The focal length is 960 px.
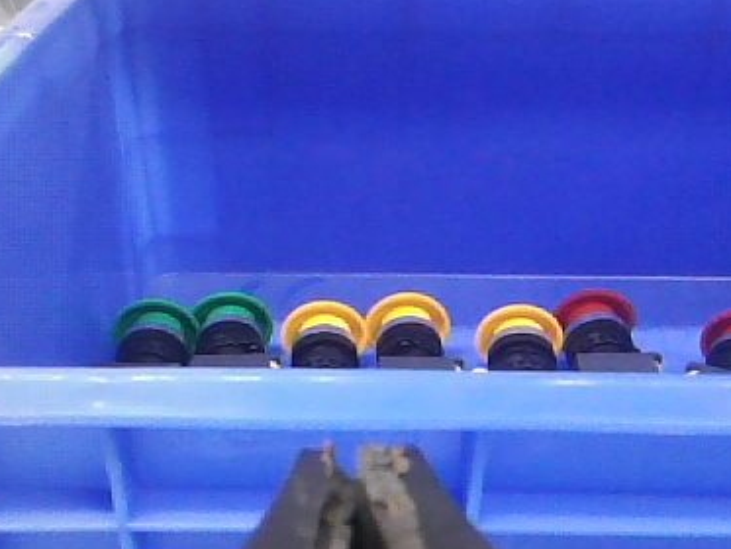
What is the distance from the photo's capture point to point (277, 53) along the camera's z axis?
1.455 feet

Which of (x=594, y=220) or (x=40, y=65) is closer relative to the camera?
(x=40, y=65)

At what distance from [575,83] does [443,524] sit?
385mm

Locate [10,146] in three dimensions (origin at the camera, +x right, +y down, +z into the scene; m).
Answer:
(-0.114, -0.041, 0.310)

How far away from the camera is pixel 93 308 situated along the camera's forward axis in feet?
1.304

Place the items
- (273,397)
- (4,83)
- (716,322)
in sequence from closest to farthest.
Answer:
1. (273,397)
2. (4,83)
3. (716,322)

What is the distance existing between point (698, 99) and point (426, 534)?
0.408 meters

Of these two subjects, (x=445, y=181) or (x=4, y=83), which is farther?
(x=445, y=181)

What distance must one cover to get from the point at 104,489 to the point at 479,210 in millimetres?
328

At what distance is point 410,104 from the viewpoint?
455 millimetres

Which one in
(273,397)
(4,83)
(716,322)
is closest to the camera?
(273,397)

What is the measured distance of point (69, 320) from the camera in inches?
14.38

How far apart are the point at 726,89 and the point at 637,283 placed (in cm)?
10.4

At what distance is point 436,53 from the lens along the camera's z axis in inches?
17.42

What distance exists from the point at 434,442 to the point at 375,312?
249 mm

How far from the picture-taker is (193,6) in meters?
0.434

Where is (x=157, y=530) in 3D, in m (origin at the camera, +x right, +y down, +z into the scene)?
(-0.039, 0.048, 0.181)

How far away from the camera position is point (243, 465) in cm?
17.7

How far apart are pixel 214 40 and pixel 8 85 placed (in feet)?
0.473

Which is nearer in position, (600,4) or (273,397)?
(273,397)

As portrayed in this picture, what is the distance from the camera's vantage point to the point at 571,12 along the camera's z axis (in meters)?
0.433

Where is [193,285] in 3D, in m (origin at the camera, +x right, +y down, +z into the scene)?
(-0.088, 0.006, 0.491)

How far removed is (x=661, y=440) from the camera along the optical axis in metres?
0.174
